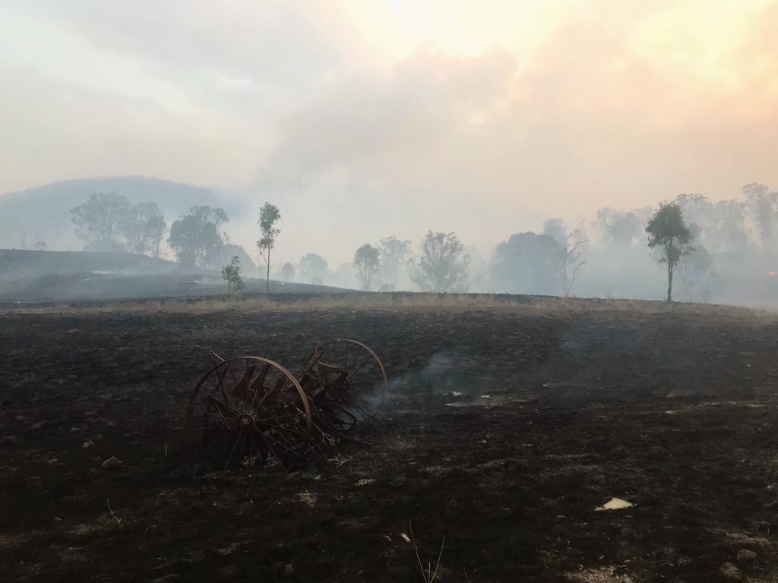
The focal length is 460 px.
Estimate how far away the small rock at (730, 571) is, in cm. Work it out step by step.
Opposite edges: (720, 571), (741, 571)
True size ≈ 24.6 cm
Size in the image = 741 - 720 = 21 px
Distance from the camera = focal length · true size / size in the image = 460 · 24.6 / 21 = 538.9 cm
